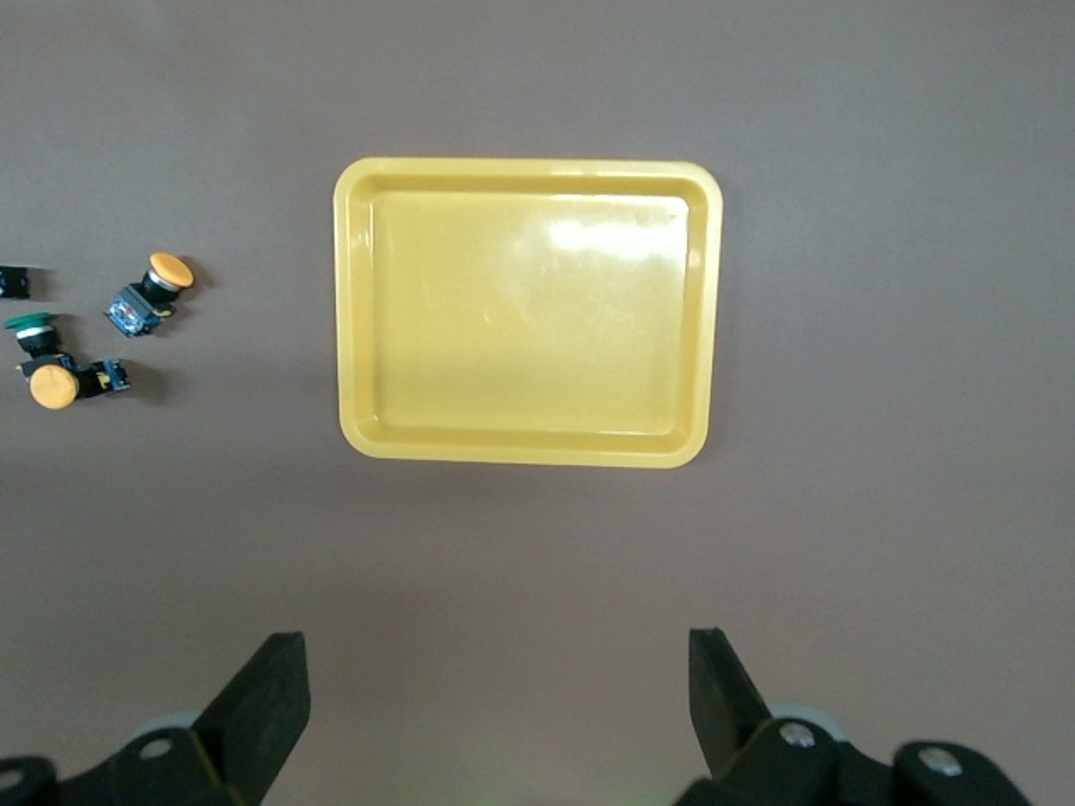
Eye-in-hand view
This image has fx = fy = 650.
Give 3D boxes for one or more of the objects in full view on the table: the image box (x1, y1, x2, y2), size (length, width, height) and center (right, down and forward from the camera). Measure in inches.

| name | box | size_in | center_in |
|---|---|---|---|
| small toy figure | [5, 312, 129, 410] | [4.6, 1.8, 3.0] | [-17.3, -1.6, 23.3] |
| small toy figure | [106, 252, 195, 338] | [3.4, 1.6, 1.2] | [-13.8, -3.9, 23.6] |
| yellow plastic tray | [334, 158, 722, 467] | [13.0, 10.4, 1.0] | [-0.5, -3.1, 23.0] |

